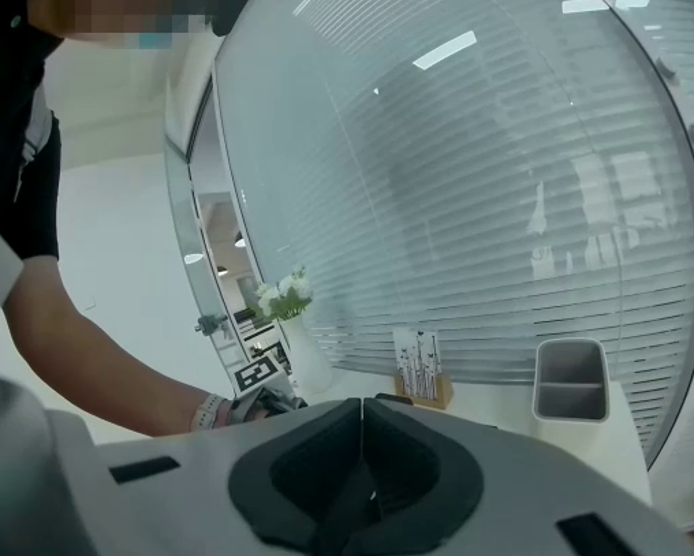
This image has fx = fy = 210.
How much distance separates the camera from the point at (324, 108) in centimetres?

Approx. 41.3 centimetres.

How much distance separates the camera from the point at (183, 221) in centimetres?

Approx. 141.5 centimetres.

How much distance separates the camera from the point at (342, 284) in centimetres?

Approx. 51.7 centimetres.

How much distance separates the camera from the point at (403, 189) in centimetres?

Approx. 35.5 centimetres.

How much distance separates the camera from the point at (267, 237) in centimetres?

Approx. 69.3 centimetres.

